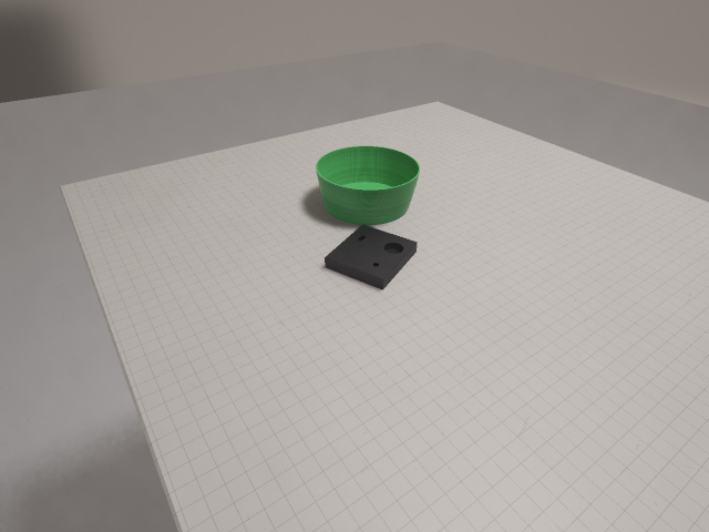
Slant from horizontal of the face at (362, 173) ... 78 deg
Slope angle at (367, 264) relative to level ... 0 deg
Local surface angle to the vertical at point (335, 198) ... 11 deg
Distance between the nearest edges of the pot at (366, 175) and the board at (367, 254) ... 1.4 centimetres
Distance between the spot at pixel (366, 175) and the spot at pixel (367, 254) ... 16.7 centimetres
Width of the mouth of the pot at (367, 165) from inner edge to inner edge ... 11.0 centimetres
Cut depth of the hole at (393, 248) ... 0.7 centimetres
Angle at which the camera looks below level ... 37 deg
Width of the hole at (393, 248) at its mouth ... 1.9 centimetres
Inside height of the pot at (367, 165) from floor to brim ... 4.3 centimetres
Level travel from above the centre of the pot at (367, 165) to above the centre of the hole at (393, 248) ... 11.0 centimetres
